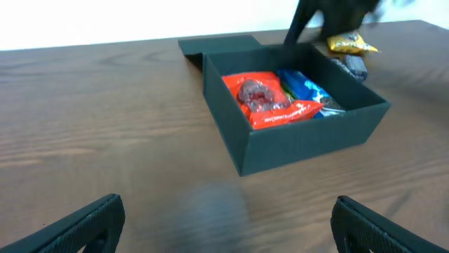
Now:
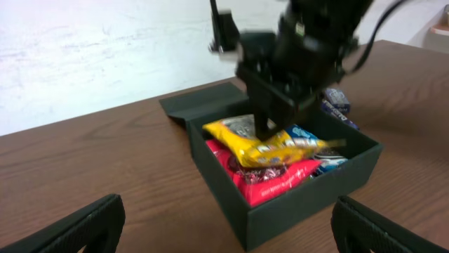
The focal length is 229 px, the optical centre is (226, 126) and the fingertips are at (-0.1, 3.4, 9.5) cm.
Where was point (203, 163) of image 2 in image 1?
[213, 95]
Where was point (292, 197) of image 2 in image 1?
[293, 131]
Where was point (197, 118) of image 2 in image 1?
[215, 53]
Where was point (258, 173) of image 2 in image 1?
[264, 104]
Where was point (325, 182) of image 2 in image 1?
[326, 125]
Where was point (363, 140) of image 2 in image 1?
[370, 96]
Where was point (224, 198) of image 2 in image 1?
[227, 127]
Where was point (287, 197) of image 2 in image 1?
[289, 129]
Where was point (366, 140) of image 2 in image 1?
[373, 97]
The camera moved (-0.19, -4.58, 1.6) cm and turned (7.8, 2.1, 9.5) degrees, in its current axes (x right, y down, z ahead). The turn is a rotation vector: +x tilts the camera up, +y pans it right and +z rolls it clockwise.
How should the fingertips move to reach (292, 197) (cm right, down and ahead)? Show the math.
Match in image 1: (293, 131)
Lens distortion: small
Without the rotation = (293, 131) rotated by (-7.8, -2.1, -9.5) degrees = (287, 152)
Shift in y = 152 - 197 = -45 px
Pixels from centre = 152 - 126 = 26 px
Depth = (focal length · move down - pixels from centre · move ahead) / shift = (229 · (-4.58) - 26 · 1.6) / (-45) = (-1048.82 - 41.6) / (-45) = -1090.42 / (-45) = 24.2 cm
Right of the camera ≈ 7.1 cm
Down from the camera ≈ 7.6 cm
From the fingertips = (right, down, depth) - fingertips = (7.1, 7.6, 24.2) - (-0.1, 3.4, 9.5) = (7.2, 4.2, 14.7) cm
Would closing now pinch that exact spot? no
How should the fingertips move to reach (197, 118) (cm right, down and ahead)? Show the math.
Match in image 1: (215, 53)
Lens distortion: small
Without the rotation = (215, 53) rotated by (-7.8, -2.1, -9.5) degrees = (198, 89)
Shift in y = 89 - 118 = -29 px
Pixels from centre = 89 - 126 = -37 px
Depth = (focal length · move down - pixels from centre · move ahead) / shift = (229 · (-4.58) - (-37) · 1.6) / (-29) = (-1048.82 - (-59.2)) / (-29) = -989.62 / (-29) = 34.1 cm
Right of the camera = (x - centre x) · depth / focal length = (197 - 226) · 34.1 / 229 = -4.3 cm
Down from the camera = (y - centre y) · depth / focal length = (118 - 126) · 34.1 / 229 = -1.2 cm
From the fingertips = (right, down, depth) - fingertips = (-4.3, -1.2, 34.1) - (-0.1, 3.4, 9.5) = (-4.2, -4.6, 24.6) cm
Would closing now pinch that exact spot? no
